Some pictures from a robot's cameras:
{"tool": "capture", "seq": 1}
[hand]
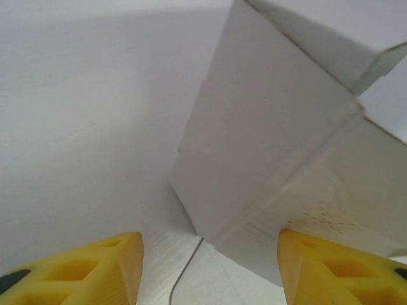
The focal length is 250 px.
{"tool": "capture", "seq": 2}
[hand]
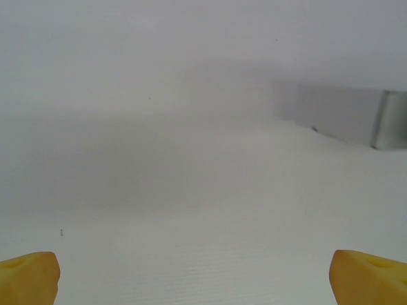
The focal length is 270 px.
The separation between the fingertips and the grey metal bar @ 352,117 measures 14.2 in.
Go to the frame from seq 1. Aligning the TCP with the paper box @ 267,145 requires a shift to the right.
